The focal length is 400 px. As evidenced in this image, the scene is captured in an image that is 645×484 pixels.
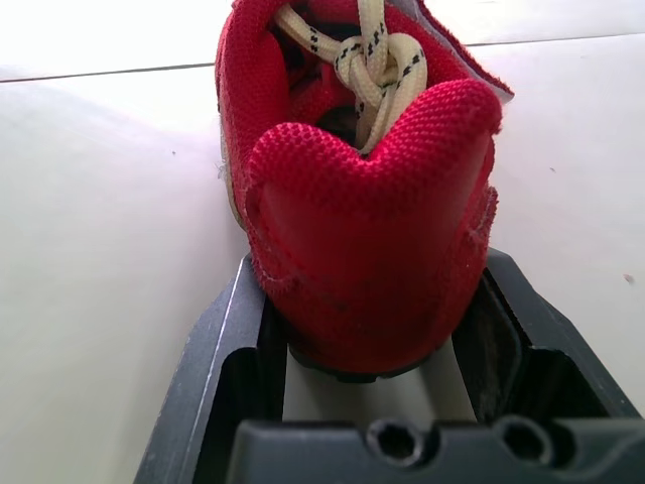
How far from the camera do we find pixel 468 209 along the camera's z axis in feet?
0.20

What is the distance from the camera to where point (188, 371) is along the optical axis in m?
0.06

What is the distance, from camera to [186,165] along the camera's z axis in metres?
0.14

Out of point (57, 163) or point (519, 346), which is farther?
point (57, 163)

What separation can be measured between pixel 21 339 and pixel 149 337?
0.03 meters

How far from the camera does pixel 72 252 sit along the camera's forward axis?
118mm

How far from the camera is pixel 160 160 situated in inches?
5.64

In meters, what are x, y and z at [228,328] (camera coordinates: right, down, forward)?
(-0.016, 0.015, 0.067)

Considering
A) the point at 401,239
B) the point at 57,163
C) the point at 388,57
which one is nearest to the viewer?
the point at 401,239

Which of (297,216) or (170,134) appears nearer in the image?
(297,216)

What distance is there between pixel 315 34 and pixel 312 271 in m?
0.06

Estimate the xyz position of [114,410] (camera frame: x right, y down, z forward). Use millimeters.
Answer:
(-47, 38, 88)

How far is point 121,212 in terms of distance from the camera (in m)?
0.13

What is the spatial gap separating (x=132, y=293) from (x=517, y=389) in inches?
3.76

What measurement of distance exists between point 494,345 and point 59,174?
15.0 cm

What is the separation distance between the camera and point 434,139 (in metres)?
0.06

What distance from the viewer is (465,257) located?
6.6 centimetres

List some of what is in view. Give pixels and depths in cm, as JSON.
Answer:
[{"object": "red shoe", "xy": [369, 193], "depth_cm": 5.5}]
